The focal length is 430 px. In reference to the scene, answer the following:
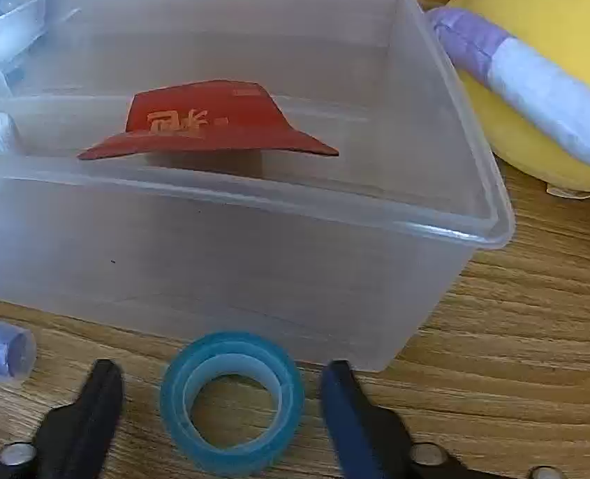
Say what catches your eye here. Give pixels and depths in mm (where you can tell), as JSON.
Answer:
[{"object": "clear plastic bin", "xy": [158, 248]}, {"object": "blue tape roll", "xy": [232, 402], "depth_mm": 122}, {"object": "red packet", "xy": [207, 126]}]

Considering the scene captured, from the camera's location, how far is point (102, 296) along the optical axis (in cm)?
11.6

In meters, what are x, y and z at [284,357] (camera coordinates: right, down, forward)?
(-0.002, 0.032, 0.115)

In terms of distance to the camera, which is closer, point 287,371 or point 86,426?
point 86,426

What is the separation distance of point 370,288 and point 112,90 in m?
0.20

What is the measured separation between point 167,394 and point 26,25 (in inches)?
8.79

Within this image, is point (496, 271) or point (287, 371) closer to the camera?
point (287, 371)

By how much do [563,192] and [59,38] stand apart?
0.945 ft

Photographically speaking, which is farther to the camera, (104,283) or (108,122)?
(108,122)

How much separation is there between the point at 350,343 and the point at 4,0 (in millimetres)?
252

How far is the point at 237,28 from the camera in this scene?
0.20 m

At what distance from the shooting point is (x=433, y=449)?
0.08 meters

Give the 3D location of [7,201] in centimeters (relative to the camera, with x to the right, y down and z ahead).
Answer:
(-6.5, -1.0, 8.3)

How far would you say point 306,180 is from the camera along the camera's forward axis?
188 millimetres

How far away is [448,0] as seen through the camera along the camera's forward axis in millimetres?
257

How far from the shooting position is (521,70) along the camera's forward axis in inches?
5.16

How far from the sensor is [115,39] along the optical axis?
0.20 m

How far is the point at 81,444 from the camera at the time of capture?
7.0 cm
